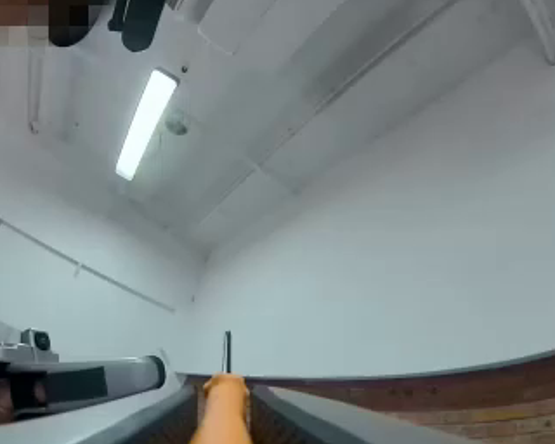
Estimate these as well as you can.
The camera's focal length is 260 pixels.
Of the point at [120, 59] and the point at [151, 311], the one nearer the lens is the point at [120, 59].
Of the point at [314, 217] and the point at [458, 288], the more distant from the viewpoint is the point at [314, 217].
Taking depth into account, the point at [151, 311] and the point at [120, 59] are 8.9ft apart.
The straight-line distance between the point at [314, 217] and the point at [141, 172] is 6.7ft.
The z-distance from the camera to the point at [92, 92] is 7.4ft.
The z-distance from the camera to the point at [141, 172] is 9.2ft.
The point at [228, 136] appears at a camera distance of 8.1ft.
